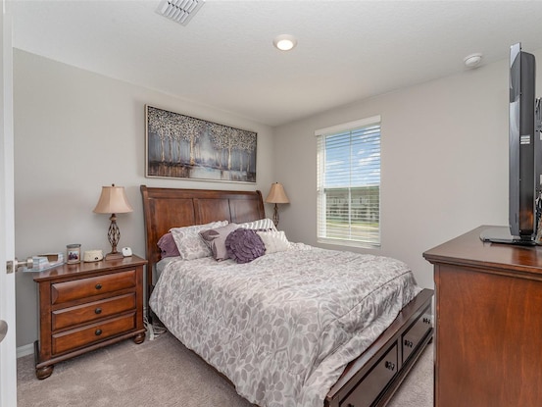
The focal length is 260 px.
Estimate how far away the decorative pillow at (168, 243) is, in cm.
280.2
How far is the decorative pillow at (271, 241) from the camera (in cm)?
292.3
